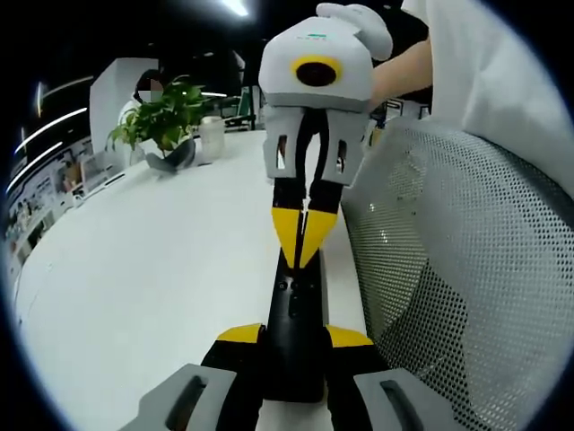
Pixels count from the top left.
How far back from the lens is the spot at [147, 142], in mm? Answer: 443 millimeters.
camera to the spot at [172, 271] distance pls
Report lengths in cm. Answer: 17.0 centimeters.
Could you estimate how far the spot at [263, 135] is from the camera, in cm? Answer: 103.0 centimeters.
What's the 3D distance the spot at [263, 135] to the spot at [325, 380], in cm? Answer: 118.1 centimeters.
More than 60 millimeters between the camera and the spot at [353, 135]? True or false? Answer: True.
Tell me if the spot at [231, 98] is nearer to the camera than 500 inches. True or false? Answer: True.
